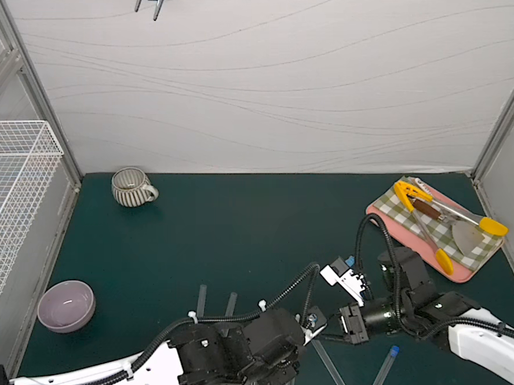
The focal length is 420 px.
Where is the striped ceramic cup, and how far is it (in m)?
(130, 184), 1.196 m
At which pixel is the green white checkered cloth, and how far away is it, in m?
(456, 235), 1.076 m
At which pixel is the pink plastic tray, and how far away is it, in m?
(448, 198), 1.172 m
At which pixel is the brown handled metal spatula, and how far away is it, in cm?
(467, 237), 108.9 cm
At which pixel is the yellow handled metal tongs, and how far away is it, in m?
(409, 194), 1.164 m
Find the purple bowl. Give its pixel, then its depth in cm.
(68, 306), 93.8 cm
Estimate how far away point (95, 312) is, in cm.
92.5
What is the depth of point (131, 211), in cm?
114.5
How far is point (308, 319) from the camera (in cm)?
62.3
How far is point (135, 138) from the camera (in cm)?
116.5
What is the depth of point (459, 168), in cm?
128.1
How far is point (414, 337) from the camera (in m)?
0.625
